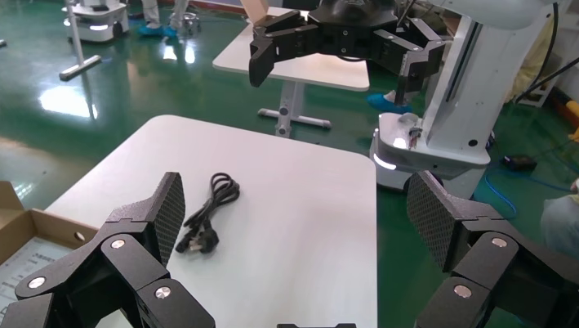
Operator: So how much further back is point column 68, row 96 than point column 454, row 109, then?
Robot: Approx. 0.82 m
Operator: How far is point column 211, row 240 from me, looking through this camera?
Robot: Approx. 0.59 m
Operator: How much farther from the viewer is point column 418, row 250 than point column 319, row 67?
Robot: Approx. 0.39 m
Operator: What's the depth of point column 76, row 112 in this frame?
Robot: Approx. 2.42 m
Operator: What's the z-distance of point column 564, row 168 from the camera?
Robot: Approx. 2.61 m
